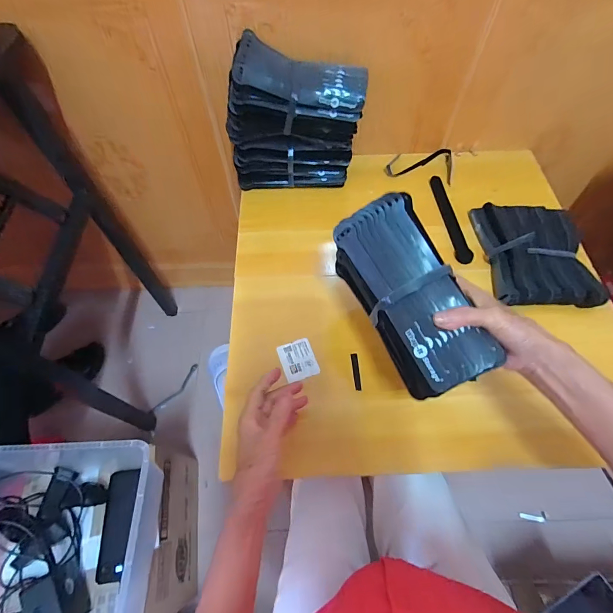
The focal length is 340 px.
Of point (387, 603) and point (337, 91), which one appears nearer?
point (387, 603)

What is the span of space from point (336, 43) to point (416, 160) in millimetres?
268

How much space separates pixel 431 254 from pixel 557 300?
0.299 metres

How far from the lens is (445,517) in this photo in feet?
1.529

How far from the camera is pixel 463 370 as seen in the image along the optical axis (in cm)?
32.9

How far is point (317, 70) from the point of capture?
541 mm

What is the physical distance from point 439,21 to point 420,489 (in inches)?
26.52

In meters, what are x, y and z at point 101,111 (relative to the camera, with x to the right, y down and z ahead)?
(-0.382, -0.363, 0.641)

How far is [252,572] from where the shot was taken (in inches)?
12.88

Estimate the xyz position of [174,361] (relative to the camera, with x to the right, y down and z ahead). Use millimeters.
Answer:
(-424, 177, 1112)

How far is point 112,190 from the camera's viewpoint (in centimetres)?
78.9

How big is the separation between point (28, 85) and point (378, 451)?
80.1 cm

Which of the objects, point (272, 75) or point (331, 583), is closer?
point (331, 583)

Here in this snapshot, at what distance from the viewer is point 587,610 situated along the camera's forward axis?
61.6cm

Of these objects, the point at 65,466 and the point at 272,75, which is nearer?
the point at 272,75

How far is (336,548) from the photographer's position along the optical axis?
17.82 inches

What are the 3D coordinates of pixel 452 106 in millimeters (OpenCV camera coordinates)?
(266, -364, 630)

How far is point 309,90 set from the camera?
1.728 feet

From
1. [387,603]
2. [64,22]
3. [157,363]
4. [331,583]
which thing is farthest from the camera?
[157,363]

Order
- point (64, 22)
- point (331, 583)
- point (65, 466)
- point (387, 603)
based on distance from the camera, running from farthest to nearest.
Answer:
point (65, 466)
point (64, 22)
point (331, 583)
point (387, 603)

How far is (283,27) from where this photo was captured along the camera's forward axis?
1.723 ft

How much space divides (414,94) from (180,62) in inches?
15.68

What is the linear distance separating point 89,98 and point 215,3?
0.294m
